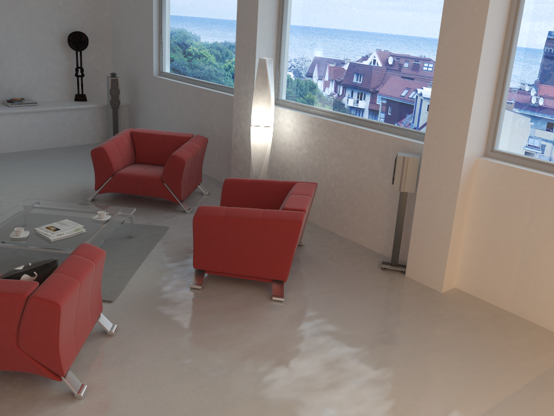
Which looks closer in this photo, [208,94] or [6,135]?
[208,94]

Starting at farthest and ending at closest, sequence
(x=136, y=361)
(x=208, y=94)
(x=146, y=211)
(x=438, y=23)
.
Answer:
1. (x=208, y=94)
2. (x=146, y=211)
3. (x=438, y=23)
4. (x=136, y=361)

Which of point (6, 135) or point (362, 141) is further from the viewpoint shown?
point (6, 135)

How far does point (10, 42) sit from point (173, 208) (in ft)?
14.3

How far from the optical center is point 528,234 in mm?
4677

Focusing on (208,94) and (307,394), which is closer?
(307,394)

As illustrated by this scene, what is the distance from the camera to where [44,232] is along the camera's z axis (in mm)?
5046

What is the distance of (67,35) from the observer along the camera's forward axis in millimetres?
9303

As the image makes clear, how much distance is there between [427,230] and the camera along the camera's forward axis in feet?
16.9

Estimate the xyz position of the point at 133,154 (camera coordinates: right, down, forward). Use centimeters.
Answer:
(-179, -66, 718)

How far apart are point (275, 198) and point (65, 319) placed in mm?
2640

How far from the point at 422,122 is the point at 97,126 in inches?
235

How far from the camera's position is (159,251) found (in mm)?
5612

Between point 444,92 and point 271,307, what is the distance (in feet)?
7.39

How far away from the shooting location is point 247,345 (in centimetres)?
417

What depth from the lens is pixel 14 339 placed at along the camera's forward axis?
131 inches

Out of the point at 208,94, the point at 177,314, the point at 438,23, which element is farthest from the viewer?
the point at 208,94

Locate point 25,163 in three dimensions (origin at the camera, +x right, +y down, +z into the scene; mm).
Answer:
(-3610, -637, 8177)

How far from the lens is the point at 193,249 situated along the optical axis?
16.2 ft

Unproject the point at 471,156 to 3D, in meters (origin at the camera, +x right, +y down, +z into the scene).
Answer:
(1.61, -0.42, 4.84)

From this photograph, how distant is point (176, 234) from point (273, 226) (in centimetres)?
171

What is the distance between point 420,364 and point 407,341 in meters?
0.29

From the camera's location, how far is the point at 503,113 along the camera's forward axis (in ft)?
15.7
